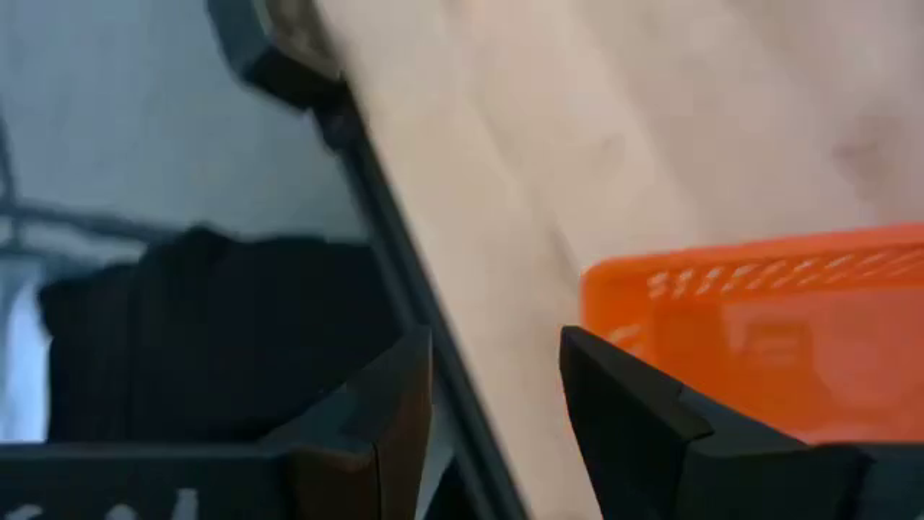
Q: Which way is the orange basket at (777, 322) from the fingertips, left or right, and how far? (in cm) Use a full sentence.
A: The TCP must translate sideways to align with the orange basket at (777, 322), by 9.5 cm right.
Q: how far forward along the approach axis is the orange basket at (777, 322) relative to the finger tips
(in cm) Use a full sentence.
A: Along where the gripper points, the separation between its tips and the orange basket at (777, 322) is 4.3 cm.
